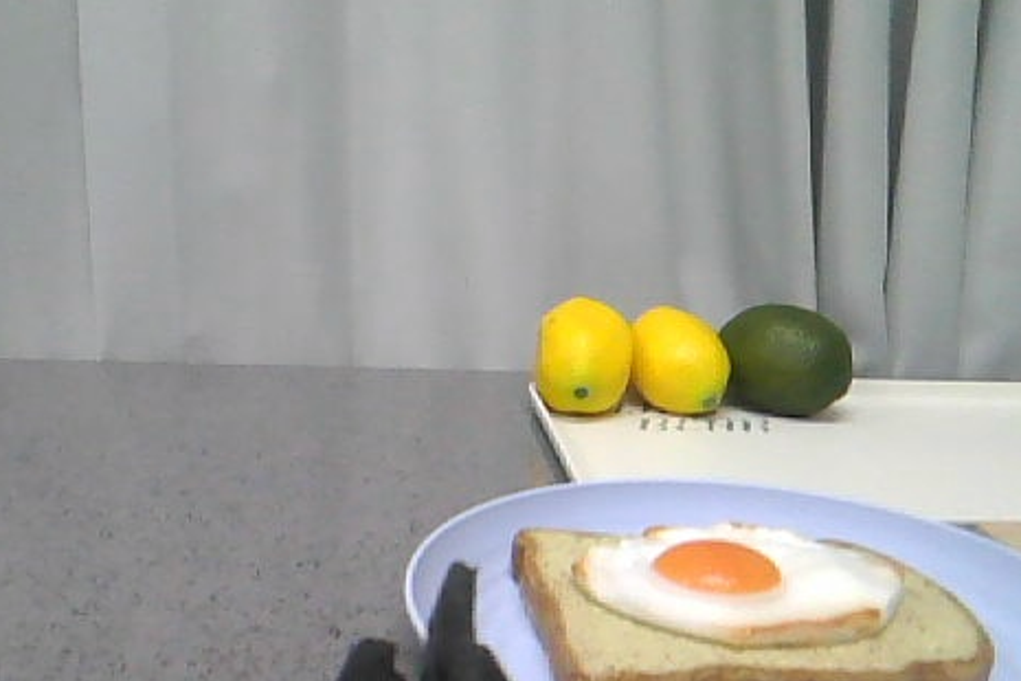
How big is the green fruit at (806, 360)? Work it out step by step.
Real span ≈ 6.8 cm
Endpoints: (732, 360), (850, 360)
Span in the image = 850 - 732 = 118 px
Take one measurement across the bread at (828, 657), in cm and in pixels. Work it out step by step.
Real span ≈ 13.5 cm
Endpoints: (535, 629), (988, 673)
Span in the image = √((988 - 535)² + (673 - 629)²) = 455 px
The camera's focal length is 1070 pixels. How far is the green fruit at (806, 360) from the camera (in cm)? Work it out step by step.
Depth = focal length × real span / span in the image = 1070 × 6.8 / 118 = 61.7 cm
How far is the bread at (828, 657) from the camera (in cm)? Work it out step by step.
Depth = focal length × real span / span in the image = 1070 × 13.5 / 455 = 31.7 cm
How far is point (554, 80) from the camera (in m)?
0.730
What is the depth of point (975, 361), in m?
0.813
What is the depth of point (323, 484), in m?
0.543
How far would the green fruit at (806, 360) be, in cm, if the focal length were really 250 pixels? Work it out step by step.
Depth = focal length × real span / span in the image = 250 × 6.8 / 118 = 14.4 cm
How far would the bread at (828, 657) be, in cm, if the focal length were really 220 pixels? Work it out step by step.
Depth = focal length × real span / span in the image = 220 × 13.5 / 455 = 6.5 cm
